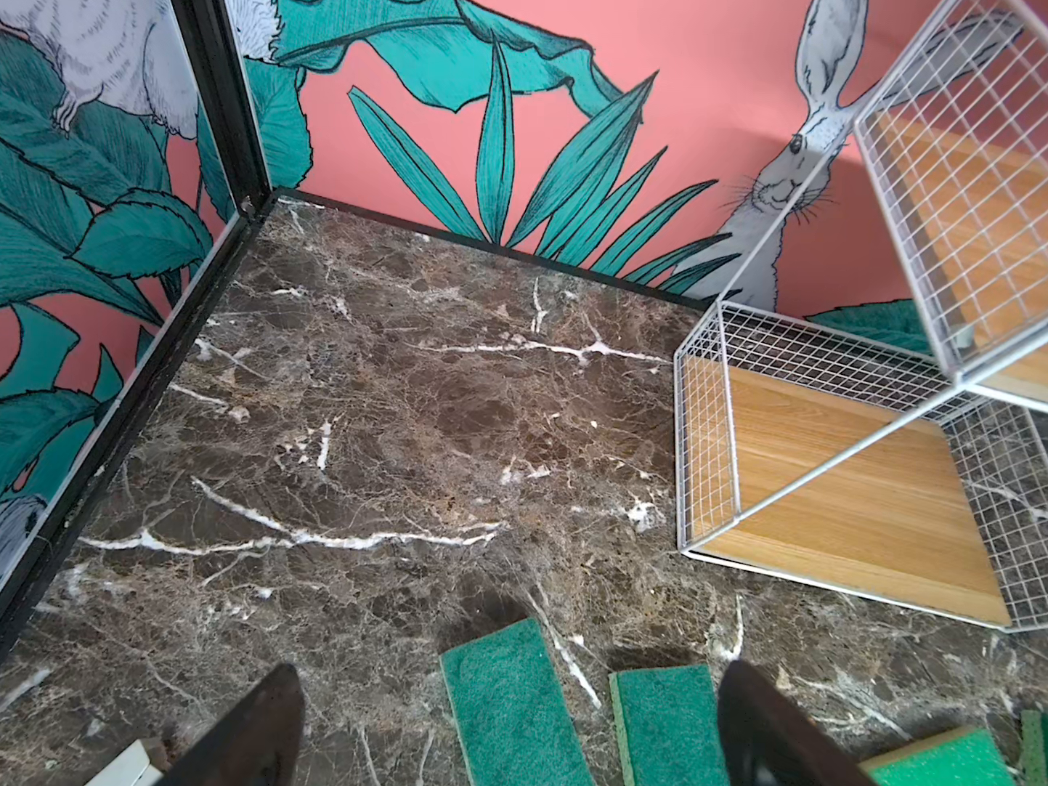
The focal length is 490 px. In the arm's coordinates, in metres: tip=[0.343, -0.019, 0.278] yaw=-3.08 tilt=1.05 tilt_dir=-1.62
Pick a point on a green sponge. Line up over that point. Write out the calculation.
Green sponge: at (532, 782)
Spot straight below the gripper: (420, 733)
Offset right in the image: about 0.070 m
Offset up in the image: about -0.025 m
Image right, in the arm's axes = (cos(yaw), sin(yaw)) = (cos(-3.08), sin(-3.08)) = (-0.998, -0.062)
Image up, in the arm's axes = (-sin(yaw), cos(yaw)) = (0.062, -0.998)
Move = offset right * image right + offset up * image up = 0.070 * (-0.998, -0.062) + (-0.025) * (0.062, -0.998) = (-0.071, 0.021) m
Goal = tip + move = (0.343, -0.019) + (-0.071, 0.021) = (0.272, 0.002) m
Length of the move = sqrt((-0.071)^2 + 0.021^2) = 0.074 m
Lined up to begin with (within 0.02 m)? 0.074 >= 0.02, so no
